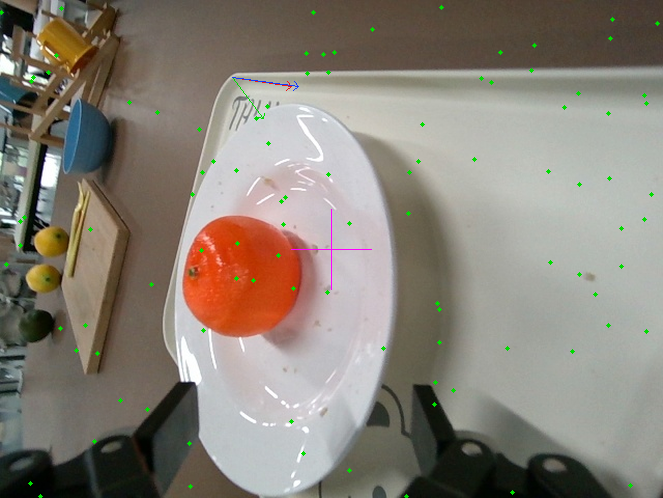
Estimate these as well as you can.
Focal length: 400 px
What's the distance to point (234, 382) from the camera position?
263 mm
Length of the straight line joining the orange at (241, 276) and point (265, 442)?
93 mm
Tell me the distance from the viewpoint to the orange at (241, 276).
206 mm
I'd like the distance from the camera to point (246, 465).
220 mm
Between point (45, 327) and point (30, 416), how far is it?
293 mm
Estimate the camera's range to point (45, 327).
931 mm
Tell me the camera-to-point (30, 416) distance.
1033 mm
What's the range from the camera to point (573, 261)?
137 mm
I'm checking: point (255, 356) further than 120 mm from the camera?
yes
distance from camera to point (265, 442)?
218 mm
